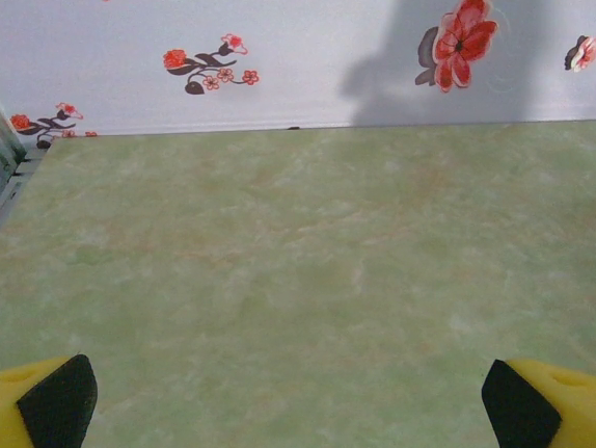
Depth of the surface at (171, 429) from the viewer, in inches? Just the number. 12.1
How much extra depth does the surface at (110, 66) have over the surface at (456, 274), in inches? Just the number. 3.7
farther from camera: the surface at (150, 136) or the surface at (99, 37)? surface at (150, 136)
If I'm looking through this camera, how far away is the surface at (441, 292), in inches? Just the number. 15.3
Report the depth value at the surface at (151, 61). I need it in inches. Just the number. 19.6
